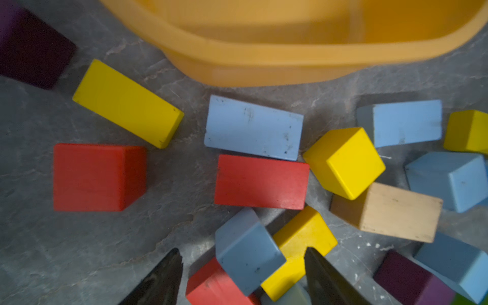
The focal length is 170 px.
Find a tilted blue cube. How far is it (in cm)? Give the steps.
Position in the image: (245, 250)
Edge pixels: (224, 269), (268, 233)
Size in the image = √((268 - 224)² + (269 - 233)²) = 57 px
Physical size ≈ 3.1 cm
Distance from the camera = focal length × physical size / size in the image = 170 × 3.1 / 57 = 9.2 cm
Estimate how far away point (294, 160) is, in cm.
11.1
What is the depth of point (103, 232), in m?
0.11
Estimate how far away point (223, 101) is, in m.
0.10
